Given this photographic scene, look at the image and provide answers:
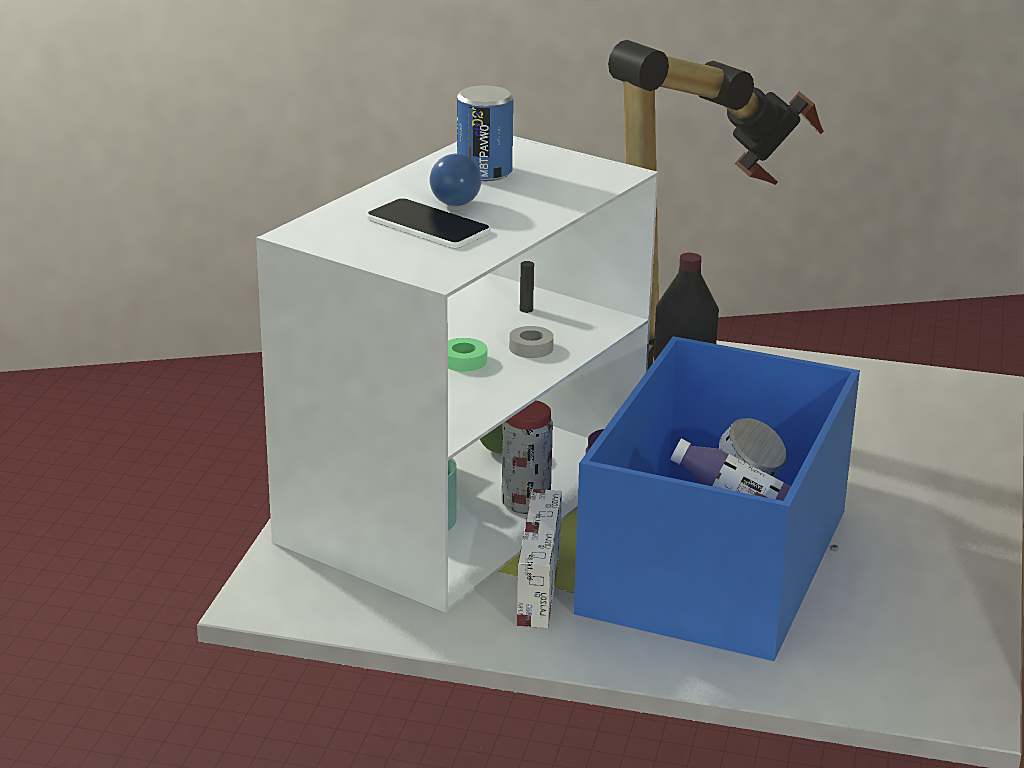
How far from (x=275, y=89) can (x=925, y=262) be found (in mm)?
1832

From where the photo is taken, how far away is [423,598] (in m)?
2.414

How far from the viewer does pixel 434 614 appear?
239.9cm

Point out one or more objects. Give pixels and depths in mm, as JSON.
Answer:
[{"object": "ball", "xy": [455, 179], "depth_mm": 2397}, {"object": "can", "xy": [755, 445], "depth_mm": 2412}]

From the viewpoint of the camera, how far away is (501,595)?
8.004 feet

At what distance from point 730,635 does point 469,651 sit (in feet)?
1.049

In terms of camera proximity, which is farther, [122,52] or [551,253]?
[122,52]

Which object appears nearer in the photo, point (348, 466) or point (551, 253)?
point (348, 466)

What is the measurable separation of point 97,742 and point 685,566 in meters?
1.575

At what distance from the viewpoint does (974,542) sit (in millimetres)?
2570

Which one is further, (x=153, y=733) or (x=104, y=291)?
(x=104, y=291)

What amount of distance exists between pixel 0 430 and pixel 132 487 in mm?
440

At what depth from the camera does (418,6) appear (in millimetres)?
4563

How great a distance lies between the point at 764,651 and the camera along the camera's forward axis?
7.606ft

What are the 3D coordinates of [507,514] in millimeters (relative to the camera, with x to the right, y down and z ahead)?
(-6, 179, 2605)

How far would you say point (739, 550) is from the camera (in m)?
2.269

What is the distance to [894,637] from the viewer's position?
2.369m

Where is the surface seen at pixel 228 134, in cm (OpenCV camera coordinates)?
(-68.7, -60.5, 461.3)
